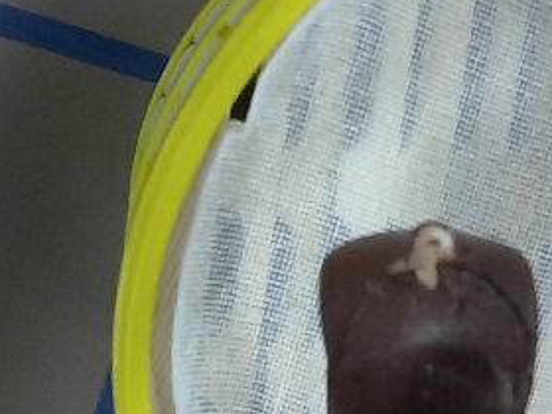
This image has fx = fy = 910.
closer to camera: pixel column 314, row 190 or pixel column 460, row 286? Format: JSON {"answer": "pixel column 460, row 286"}
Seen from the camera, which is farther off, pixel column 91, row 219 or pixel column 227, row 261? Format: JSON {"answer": "pixel column 91, row 219"}
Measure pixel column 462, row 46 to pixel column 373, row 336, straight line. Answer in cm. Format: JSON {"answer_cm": 10.0}
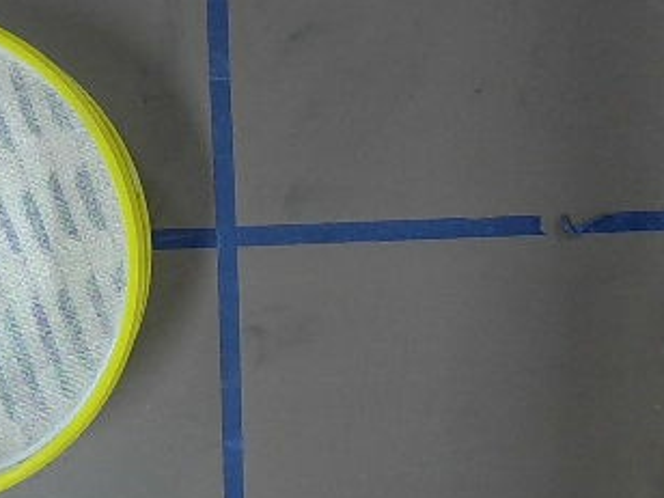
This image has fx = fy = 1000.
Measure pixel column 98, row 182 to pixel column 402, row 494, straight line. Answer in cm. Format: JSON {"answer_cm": 21.8}
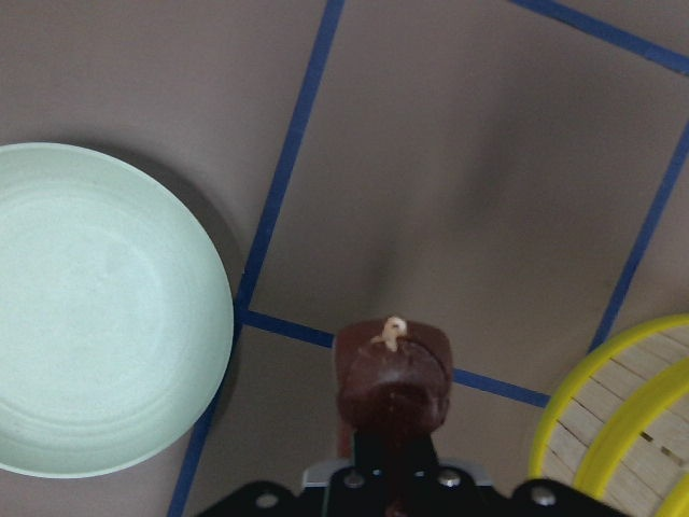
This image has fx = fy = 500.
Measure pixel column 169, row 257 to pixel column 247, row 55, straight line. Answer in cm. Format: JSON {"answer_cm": 13.0}
